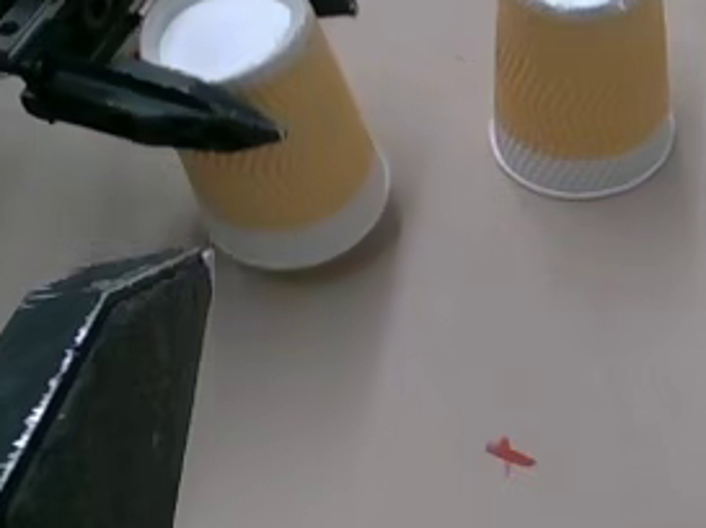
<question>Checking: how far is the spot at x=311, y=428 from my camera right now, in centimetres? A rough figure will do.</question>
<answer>approx. 34 centimetres</answer>
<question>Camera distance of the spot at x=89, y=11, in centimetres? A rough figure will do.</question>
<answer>approx. 33 centimetres</answer>
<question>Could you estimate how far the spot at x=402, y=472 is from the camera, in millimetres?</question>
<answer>approx. 324 millimetres</answer>
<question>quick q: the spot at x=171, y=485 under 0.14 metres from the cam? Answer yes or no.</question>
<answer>yes</answer>
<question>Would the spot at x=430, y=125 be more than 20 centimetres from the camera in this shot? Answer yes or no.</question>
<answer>yes</answer>
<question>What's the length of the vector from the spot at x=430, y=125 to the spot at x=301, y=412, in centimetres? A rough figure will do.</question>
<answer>approx. 13 centimetres</answer>
